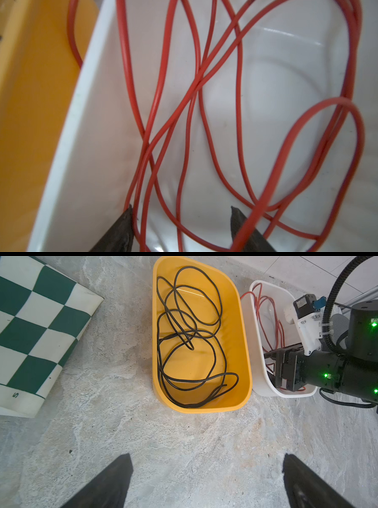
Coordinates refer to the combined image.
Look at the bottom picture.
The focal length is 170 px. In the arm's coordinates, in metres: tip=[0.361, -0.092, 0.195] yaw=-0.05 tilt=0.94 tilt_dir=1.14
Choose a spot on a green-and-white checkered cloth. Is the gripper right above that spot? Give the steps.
Green-and-white checkered cloth: at (18, 315)
Going straight down, the gripper lands at: (145, 448)
Error right in the picture ≈ -0.172 m
Error up in the picture ≈ 0.146 m
Picture right, in the arm's axes = (cos(yaw), sin(yaw)) = (cos(-0.05), sin(-0.05)) = (0.999, -0.050)
Picture up, in the arm's axes = (-sin(yaw), cos(yaw)) = (0.050, 0.999)
Move = error right × picture right + error up × picture up = -0.172 × (0.999, -0.050) + 0.146 × (0.050, 0.999) = (-0.165, 0.154) m
Target = tip + move = (0.361, -0.092) + (-0.165, 0.154) = (0.196, 0.062) m
Distance to move = √((-0.165)² + 0.154²) = 0.226 m
Lined up (within 0.02 m)? 0.226 ≥ 0.02, so no
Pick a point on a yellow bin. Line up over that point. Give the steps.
Yellow bin: at (246, 350)
Going straight down, the gripper lands at: (145, 448)
Error right in the picture ≈ 0.139 m
Error up in the picture ≈ 0.145 m
Picture right, in the arm's axes = (cos(yaw), sin(yaw)) = (cos(-0.05), sin(-0.05)) = (0.999, -0.050)
Picture up, in the arm's axes = (-sin(yaw), cos(yaw)) = (0.050, 0.999)
Move = error right × picture right + error up × picture up = 0.139 × (0.999, -0.050) + 0.145 × (0.050, 0.999) = (0.146, 0.138) m
Target = tip + move = (0.361, -0.092) + (0.146, 0.138) = (0.507, 0.046) m
Distance to move = √(0.146² + 0.138²) = 0.201 m
Already lined up (within 0.02 m)? 0.201 ≥ 0.02, so no
